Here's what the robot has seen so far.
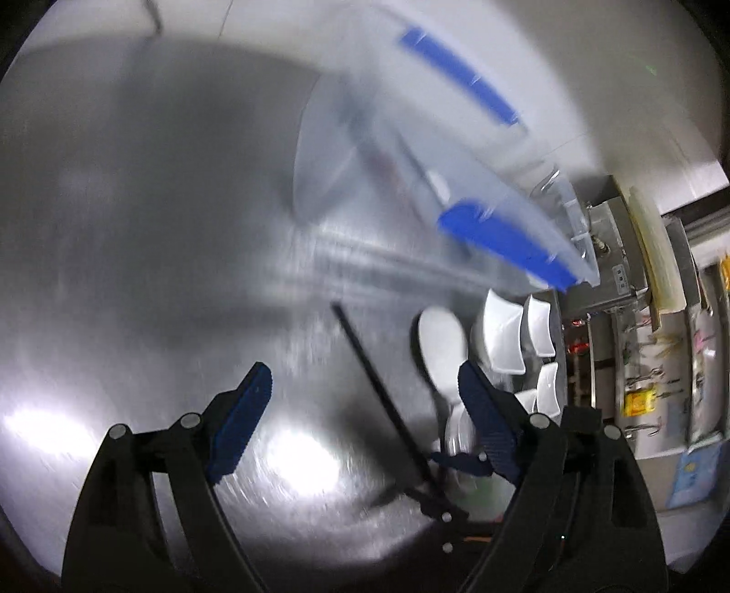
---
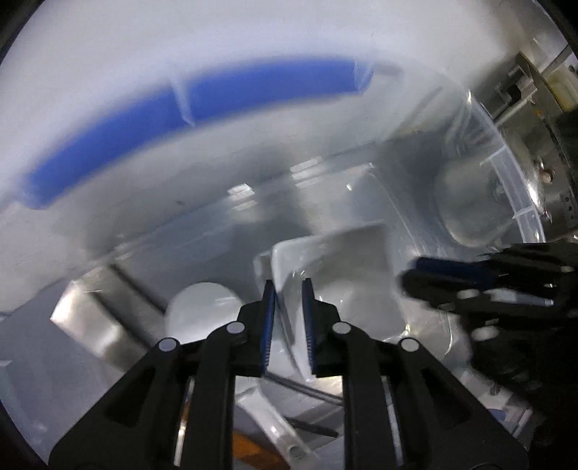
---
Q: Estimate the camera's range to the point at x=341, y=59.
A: 0.130 m
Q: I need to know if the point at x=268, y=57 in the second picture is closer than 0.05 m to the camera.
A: No
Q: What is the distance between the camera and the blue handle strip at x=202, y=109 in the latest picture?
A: 0.125 m
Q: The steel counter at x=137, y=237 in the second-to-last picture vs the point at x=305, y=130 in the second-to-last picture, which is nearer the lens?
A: The steel counter at x=137, y=237 in the second-to-last picture
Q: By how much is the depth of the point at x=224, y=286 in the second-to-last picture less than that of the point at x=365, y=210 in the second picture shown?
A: 0.053 m
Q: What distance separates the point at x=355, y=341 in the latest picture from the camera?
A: 0.068 m
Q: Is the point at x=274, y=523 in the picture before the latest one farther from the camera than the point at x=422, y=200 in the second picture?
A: No
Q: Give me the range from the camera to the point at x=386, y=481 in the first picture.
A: 0.202 m
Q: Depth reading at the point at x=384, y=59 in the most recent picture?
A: 0.139 m
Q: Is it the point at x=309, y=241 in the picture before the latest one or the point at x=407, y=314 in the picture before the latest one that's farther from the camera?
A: The point at x=407, y=314 in the picture before the latest one
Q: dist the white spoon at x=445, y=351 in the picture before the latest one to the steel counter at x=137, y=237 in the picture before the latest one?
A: 0.285 m
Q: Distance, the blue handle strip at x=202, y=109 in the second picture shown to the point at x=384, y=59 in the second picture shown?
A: 0.160 m
